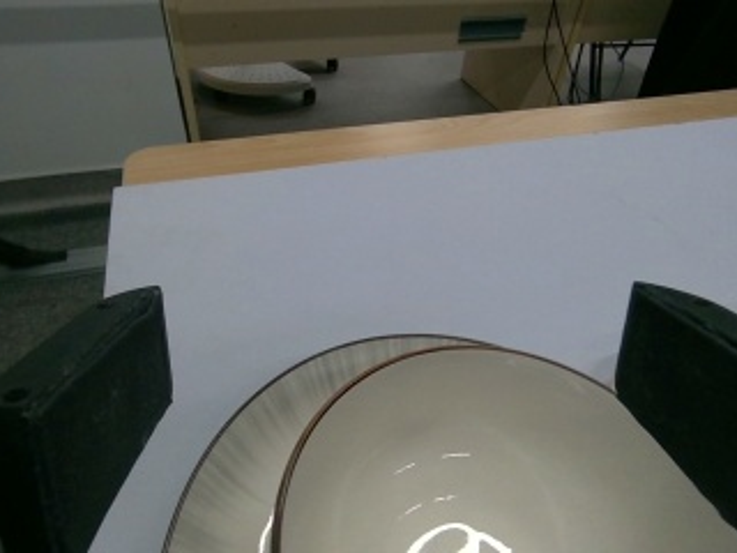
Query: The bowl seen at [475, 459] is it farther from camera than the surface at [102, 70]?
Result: No
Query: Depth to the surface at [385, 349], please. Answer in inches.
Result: 8 inches
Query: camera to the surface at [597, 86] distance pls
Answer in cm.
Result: 184 centimeters
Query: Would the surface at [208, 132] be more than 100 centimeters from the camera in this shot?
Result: Yes
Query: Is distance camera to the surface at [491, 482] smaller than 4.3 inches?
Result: No
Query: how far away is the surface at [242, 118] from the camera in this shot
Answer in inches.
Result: 65 inches
